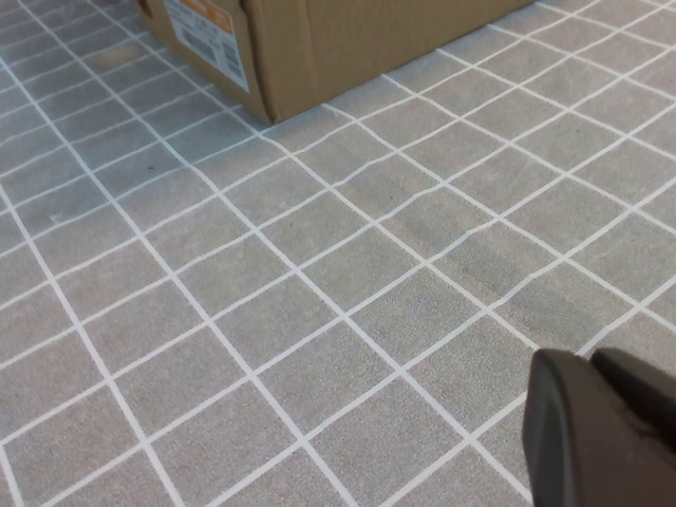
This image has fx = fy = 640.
Question: Pixel (139, 424) and pixel (177, 245): how much farther off is the second one (metres)? Digits only.
Answer: 0.075

Question: Pixel (255, 437) and pixel (61, 155): how much farther off is the second one (metres)? Digits only.
Answer: 0.161

Question: Pixel (463, 490) and pixel (462, 299): how much farther off is the second one (metres)? Digits only.
Answer: 0.061

Question: For this image, determine the depth of pixel (107, 71). Give it in metres. Digits only.
Answer: 0.488

Question: What's the 3D distance pixel (463, 490) to pixel (61, 155) (metres)? Digits only.
Answer: 0.324

Question: Distance of pixel (462, 299) relative to pixel (177, 245) (metres)? Digits only.
Answer: 0.150

